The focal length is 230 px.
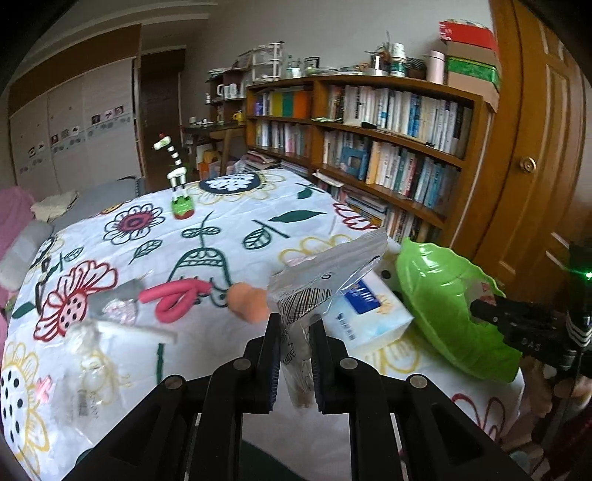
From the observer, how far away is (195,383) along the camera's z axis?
70 millimetres

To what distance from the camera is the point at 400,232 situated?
3.277ft

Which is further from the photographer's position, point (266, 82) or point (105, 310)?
point (266, 82)

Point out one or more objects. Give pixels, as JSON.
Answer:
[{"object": "clear bag", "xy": [326, 278]}]

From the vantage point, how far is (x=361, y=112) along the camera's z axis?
886 millimetres

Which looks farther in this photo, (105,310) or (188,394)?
(105,310)

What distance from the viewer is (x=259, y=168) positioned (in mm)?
1594

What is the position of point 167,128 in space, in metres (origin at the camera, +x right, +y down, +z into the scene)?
(-2.766, -2.813, 3.668)

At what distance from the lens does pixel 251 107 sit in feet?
4.80

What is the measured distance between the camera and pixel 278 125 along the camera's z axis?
4.594 ft

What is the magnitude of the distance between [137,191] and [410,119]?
197.4 cm

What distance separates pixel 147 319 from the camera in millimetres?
227

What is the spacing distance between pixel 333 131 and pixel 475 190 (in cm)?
76.3

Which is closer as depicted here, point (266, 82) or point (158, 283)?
point (158, 283)

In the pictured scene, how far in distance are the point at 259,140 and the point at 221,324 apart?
1.74 metres

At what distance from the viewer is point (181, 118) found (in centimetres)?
376.0

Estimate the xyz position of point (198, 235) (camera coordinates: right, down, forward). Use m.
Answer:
(-0.167, -0.043, 0.359)

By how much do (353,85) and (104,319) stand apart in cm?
122.9
